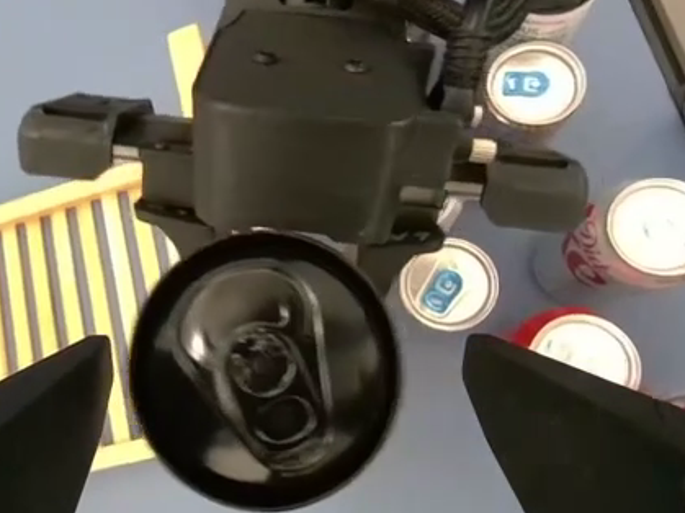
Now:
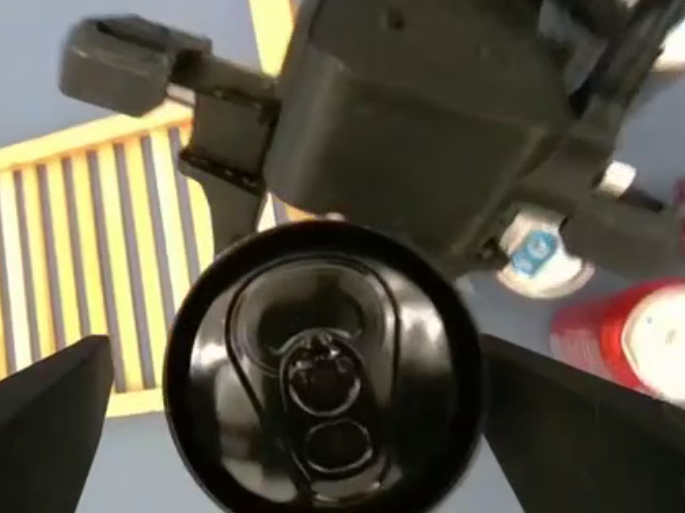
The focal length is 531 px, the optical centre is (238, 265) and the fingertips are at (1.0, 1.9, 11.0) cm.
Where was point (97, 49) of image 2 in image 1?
[45, 129]
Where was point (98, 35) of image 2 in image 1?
[45, 117]
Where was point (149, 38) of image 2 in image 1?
[90, 111]
